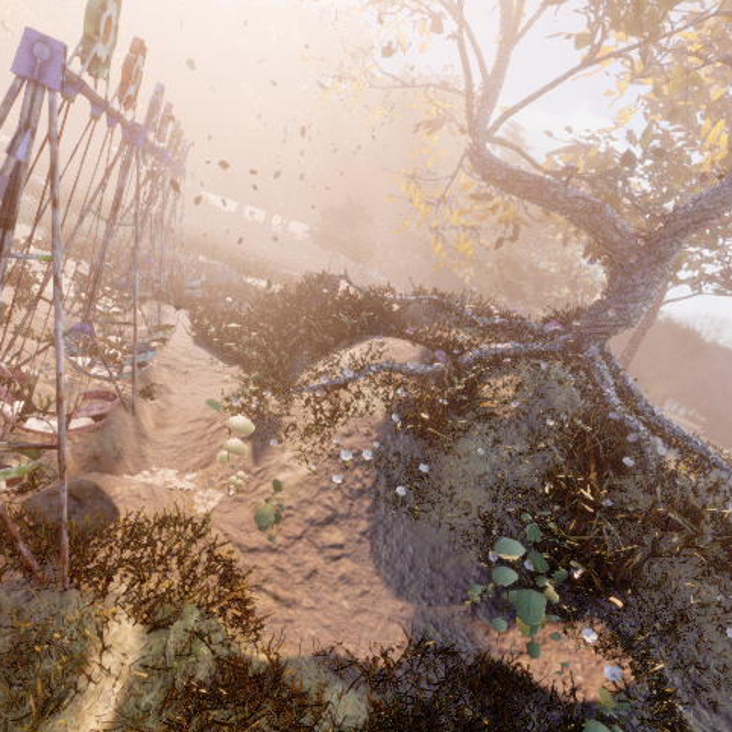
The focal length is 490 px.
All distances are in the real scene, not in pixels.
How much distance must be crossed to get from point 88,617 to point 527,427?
36.8 feet

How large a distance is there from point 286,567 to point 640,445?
381 inches

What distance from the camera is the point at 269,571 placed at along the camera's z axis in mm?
8984

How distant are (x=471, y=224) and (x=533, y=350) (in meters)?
16.6

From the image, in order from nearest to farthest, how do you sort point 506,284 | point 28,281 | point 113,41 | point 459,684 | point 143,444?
point 113,41, point 459,684, point 143,444, point 28,281, point 506,284

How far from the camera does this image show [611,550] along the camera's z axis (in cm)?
1097

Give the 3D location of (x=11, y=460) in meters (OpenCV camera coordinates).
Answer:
(-6.42, 1.72, 8.38)

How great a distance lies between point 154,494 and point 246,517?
194cm

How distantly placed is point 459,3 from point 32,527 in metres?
17.5

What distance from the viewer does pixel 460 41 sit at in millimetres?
17707

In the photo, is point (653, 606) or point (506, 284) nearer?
point (653, 606)

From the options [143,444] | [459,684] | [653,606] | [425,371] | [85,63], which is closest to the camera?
[85,63]

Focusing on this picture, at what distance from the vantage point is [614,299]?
17.2m

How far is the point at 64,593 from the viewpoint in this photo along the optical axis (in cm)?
608

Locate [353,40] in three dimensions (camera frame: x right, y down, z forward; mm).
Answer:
(-2166, -49263, 72915)

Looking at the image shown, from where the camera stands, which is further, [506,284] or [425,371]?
[506,284]

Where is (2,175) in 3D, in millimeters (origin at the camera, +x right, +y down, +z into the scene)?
(-3362, -1757, 4242)

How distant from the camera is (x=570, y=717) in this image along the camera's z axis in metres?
7.57

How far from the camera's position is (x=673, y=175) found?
1314 inches

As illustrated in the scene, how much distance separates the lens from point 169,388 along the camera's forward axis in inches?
565

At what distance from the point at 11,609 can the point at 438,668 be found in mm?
6461

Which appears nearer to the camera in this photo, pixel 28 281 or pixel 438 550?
pixel 438 550

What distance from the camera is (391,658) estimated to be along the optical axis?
7.68 m
